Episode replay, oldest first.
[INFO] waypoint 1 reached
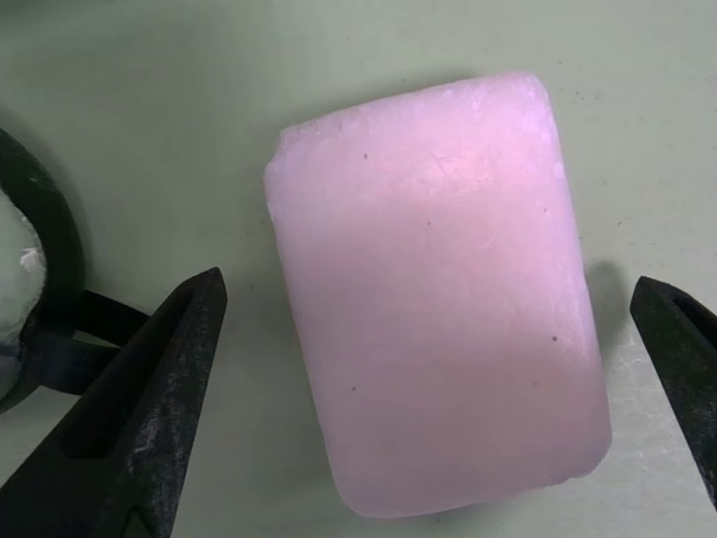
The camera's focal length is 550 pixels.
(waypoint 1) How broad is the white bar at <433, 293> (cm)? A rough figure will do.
6 cm
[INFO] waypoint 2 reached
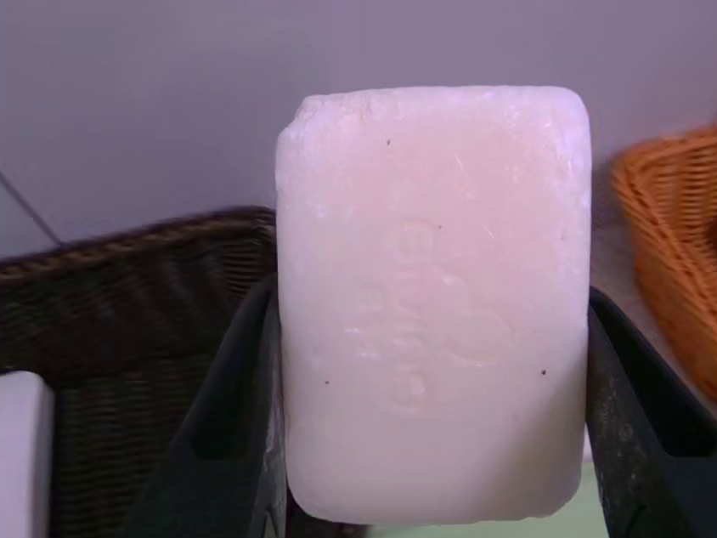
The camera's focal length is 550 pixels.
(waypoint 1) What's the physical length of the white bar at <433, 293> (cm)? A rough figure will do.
8 cm
